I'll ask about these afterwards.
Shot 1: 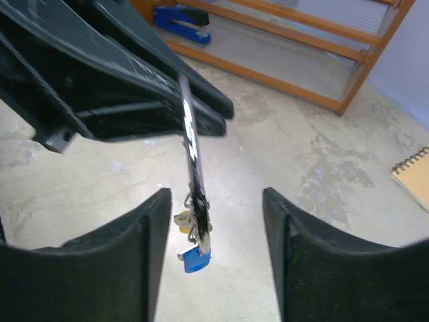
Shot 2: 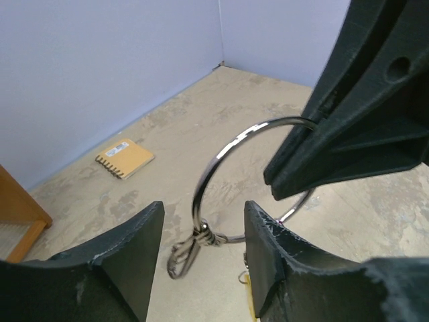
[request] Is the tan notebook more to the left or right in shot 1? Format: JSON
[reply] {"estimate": "right"}
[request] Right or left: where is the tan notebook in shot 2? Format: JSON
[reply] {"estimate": "left"}
